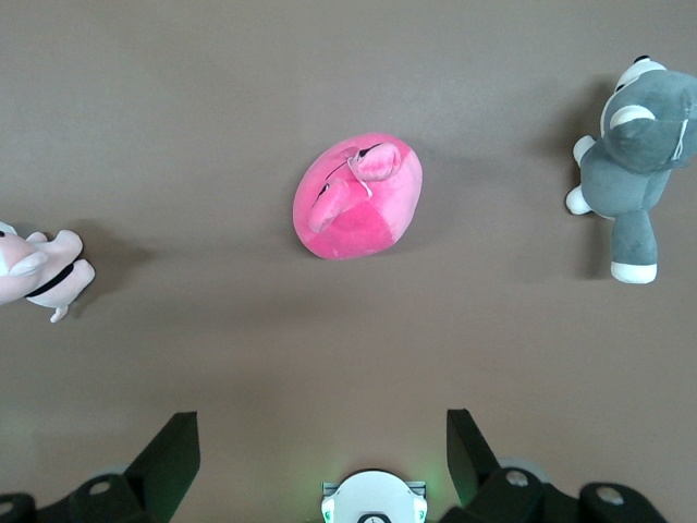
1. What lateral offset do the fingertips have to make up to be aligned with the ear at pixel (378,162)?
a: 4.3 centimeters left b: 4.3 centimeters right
b: 4.3 centimeters right
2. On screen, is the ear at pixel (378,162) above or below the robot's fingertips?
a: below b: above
b: above
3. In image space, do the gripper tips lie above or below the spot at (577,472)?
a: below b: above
b: above
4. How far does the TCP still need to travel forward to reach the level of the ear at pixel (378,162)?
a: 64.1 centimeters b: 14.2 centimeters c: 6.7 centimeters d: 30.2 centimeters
d: 30.2 centimeters
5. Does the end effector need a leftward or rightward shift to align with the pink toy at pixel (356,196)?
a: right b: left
a: right
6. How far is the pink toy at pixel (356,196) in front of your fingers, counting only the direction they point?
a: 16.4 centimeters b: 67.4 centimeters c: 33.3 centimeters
c: 33.3 centimeters
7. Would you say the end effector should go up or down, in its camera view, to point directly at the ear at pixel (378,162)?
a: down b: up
b: up
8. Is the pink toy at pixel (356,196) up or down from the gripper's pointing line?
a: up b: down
a: up
